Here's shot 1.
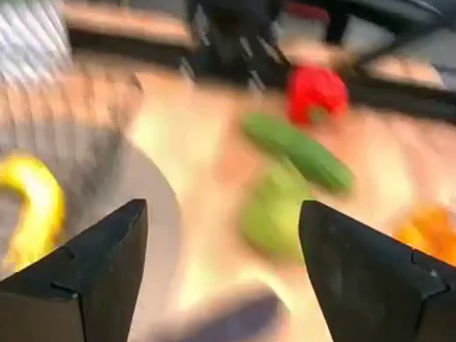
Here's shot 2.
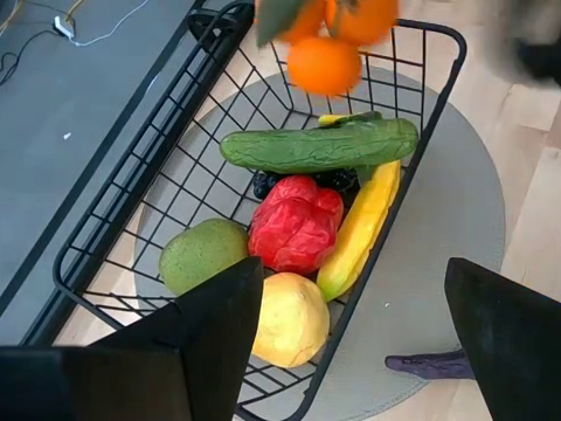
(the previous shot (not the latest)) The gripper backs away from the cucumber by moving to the left.
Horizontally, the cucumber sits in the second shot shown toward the right.
